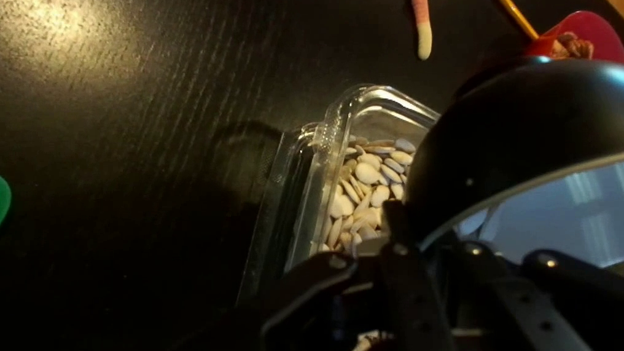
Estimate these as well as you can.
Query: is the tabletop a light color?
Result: No, the tabletop is dark.
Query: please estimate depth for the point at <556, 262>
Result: 116 mm
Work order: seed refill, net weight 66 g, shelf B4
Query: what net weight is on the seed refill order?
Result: The net weight listed is 66 g.
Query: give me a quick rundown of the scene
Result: A dark wood-grain table holds an open clear plastic container of pale, flat seeds. A shiny dark rounded object with a rim is by the gripper on the right, with part of a red item behind it. A pink and cream stick-like piece is near the top, and a bit of something green shows at the left edge.
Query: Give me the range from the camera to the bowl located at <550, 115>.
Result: 119 mm
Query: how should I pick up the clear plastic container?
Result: Grip gently, keep it level.
